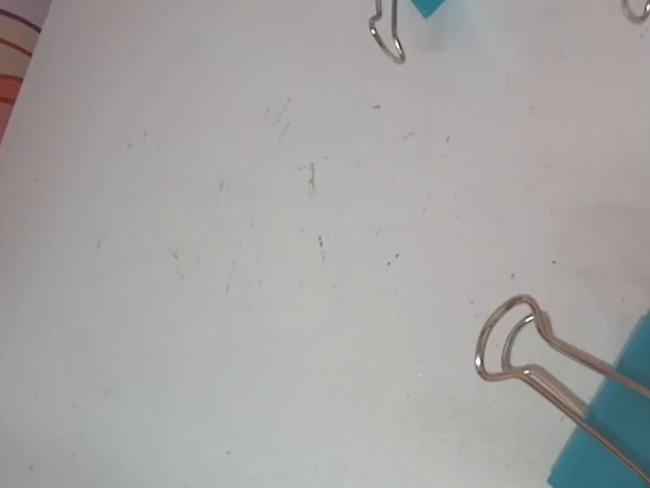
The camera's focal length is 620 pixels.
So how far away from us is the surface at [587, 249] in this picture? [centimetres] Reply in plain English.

The z-distance from the camera to the surface at [587, 249] is 18.9 centimetres.

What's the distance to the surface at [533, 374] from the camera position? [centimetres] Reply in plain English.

The camera is separated from the surface at [533, 374] by 18.7 centimetres.

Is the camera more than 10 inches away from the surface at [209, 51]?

Yes

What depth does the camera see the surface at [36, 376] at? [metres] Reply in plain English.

Looking through the camera, the surface at [36, 376] is about 0.385 metres away.

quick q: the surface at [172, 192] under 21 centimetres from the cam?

No

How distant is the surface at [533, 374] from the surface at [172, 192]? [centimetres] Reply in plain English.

The surface at [172, 192] and the surface at [533, 374] sit about 22.9 centimetres from each other.

